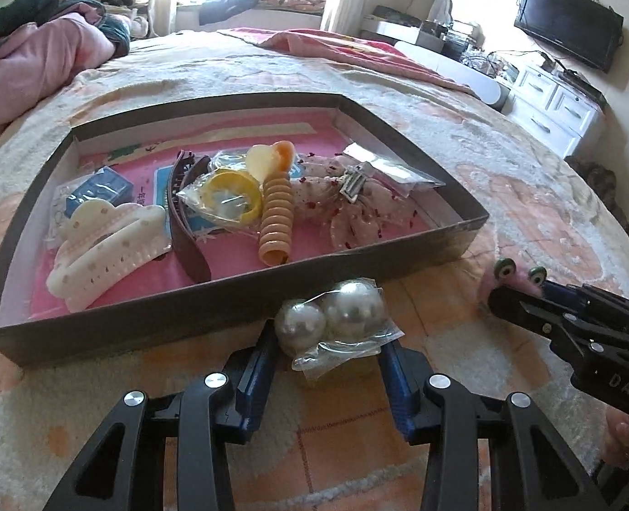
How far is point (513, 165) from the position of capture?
36.5 cm

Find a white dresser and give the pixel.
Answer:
(554, 103)

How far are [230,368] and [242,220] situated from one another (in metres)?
0.087

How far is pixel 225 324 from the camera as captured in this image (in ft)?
0.383

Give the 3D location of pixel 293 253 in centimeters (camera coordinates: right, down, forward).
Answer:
(-1.2, -0.1, 15.7)

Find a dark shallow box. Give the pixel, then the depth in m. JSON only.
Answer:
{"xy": [245, 302], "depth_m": 0.109}

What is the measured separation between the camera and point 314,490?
0.257 feet

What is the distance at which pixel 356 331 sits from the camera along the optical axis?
9.8 centimetres

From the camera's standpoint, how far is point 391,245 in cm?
12.1

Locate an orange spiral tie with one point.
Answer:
(276, 216)

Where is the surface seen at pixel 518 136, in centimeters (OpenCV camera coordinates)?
(56.2, -33.7, 57.6)

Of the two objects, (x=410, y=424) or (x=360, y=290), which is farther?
(x=360, y=290)

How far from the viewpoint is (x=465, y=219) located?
0.573 ft

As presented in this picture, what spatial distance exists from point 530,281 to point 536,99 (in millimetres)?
1694

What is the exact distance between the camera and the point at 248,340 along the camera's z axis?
12.0 centimetres

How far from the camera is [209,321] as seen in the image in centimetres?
10.8

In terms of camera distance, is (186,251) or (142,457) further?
(186,251)

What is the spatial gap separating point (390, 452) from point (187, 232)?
0.439ft

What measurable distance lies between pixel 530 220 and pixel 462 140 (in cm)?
18.6

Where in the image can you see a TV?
(568, 22)
